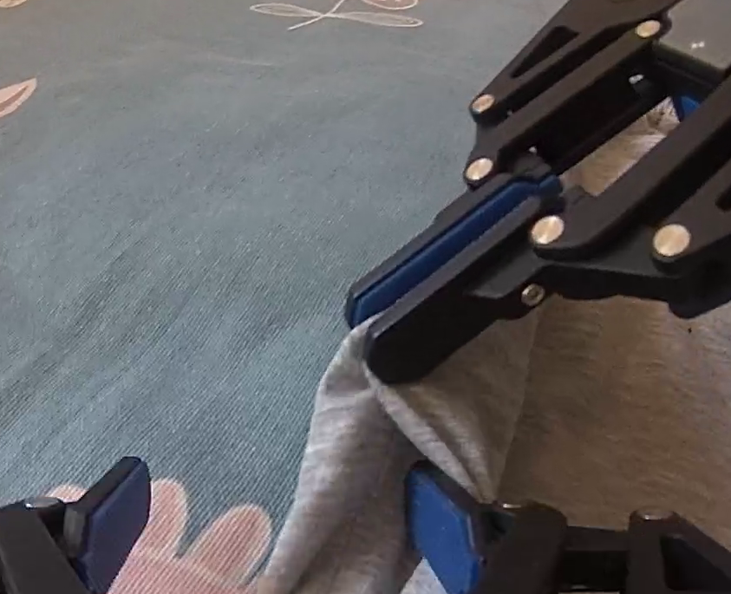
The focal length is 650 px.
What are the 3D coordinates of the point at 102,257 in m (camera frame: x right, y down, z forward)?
(-0.100, -0.016, 0.233)

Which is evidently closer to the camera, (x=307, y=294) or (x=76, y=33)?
(x=307, y=294)

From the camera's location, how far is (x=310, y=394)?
200 millimetres

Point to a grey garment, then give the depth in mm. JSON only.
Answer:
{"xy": [675, 472], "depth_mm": 183}

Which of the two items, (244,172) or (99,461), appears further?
(244,172)

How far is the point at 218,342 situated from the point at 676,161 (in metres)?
0.153

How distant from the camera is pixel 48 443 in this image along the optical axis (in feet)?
0.572

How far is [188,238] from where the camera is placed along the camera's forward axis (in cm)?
24.5

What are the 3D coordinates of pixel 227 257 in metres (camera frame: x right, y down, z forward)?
(-0.052, -0.015, 0.240)

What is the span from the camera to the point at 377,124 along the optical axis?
1.068 feet

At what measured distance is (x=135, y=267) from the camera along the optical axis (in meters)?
0.232

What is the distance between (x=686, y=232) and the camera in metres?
0.103

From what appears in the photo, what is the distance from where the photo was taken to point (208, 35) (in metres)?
0.397

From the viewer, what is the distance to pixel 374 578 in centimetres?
14.6

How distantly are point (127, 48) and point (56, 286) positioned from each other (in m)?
0.222

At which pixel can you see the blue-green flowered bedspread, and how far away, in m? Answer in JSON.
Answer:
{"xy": [111, 253], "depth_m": 0.236}

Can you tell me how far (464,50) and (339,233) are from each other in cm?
23.2

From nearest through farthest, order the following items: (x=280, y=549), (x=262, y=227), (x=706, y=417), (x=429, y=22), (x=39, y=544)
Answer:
(x=39, y=544)
(x=280, y=549)
(x=706, y=417)
(x=262, y=227)
(x=429, y=22)

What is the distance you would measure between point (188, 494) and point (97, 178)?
0.539ft
